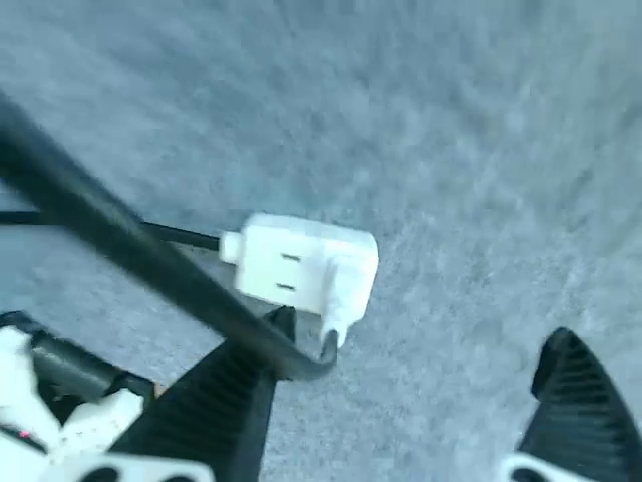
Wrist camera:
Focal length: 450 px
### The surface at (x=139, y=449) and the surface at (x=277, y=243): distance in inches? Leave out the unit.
3.5

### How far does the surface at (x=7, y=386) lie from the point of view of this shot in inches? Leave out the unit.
7.0

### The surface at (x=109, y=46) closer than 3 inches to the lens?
Nope

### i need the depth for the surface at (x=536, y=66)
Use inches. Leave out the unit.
5.7

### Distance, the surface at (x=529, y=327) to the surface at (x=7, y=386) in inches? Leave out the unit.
8.3

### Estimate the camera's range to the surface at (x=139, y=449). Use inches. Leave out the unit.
3.1

